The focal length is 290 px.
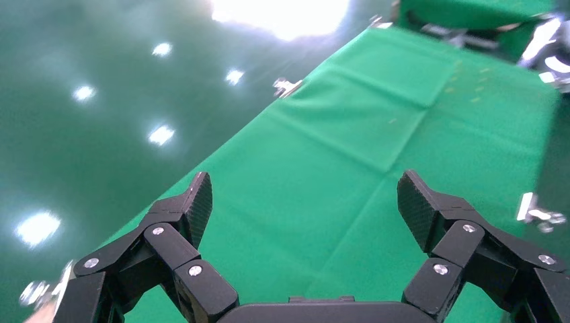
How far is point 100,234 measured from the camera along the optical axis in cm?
48.0

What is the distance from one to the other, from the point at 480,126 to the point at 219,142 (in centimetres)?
60.5

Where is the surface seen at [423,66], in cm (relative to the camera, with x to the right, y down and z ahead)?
(38.2, -27.3, 80.9)

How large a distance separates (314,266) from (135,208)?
0.327 metres

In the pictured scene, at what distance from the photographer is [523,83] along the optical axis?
0.795 meters

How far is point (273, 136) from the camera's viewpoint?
0.626 meters

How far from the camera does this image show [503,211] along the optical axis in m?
0.551

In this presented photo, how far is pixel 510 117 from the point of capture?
0.710 meters

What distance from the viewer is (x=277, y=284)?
454mm

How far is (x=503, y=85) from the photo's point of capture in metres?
0.785

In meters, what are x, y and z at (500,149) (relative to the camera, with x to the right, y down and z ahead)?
(0.479, -0.034, 0.647)

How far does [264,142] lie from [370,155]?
0.225 meters

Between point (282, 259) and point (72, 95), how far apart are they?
0.614m

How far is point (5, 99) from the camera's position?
0.650 m

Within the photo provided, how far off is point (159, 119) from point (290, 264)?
426 millimetres

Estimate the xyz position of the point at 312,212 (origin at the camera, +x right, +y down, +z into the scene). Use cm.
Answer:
(4.9, 8.5, 52.9)

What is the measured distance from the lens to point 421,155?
2.050 ft

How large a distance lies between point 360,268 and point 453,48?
75.6 centimetres
